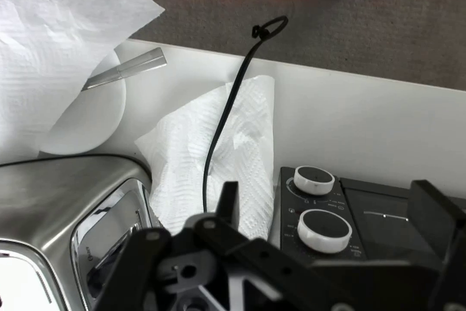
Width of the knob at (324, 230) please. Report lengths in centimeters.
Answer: approximately 3.9 centimeters
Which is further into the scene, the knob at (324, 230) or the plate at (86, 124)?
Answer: the plate
